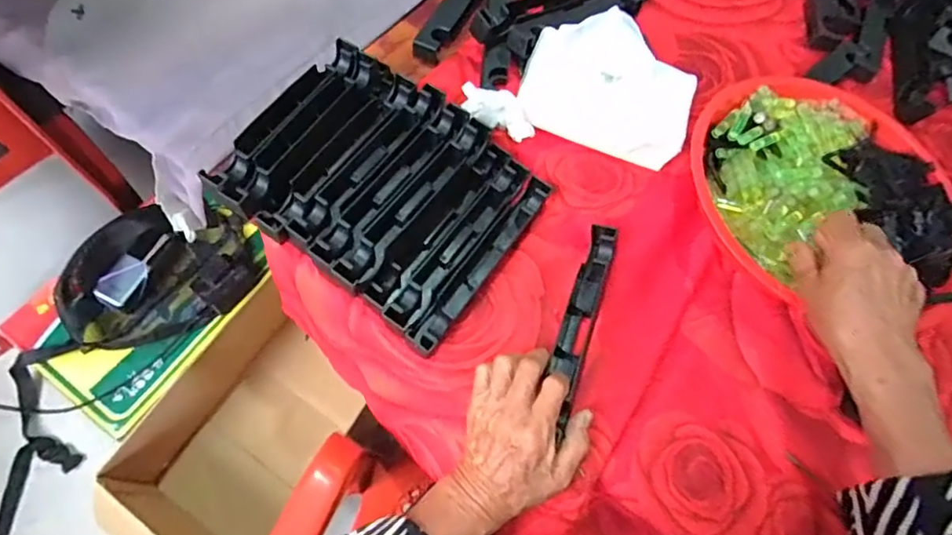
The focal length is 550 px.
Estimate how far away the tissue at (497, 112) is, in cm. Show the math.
Endpoints: (461, 89), (535, 129)
Physical size ≈ 8.4 cm
Size in the image = √((535 − 461)² + (129 − 89)²) = 84 px
Depth = focal length × physical size ÷ size in the image = 550 × 8.4 ÷ 84 = 55.0 cm
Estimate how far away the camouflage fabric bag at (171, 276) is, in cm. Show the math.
Endpoints: (57, 312), (248, 236)
Physical size ≈ 33.7 cm
Size in the image = √((248 − 57)² + (312 − 236)²) = 206 px
Depth = focal length × physical size ÷ size in the image = 550 × 33.7 ÷ 206 = 90.0 cm
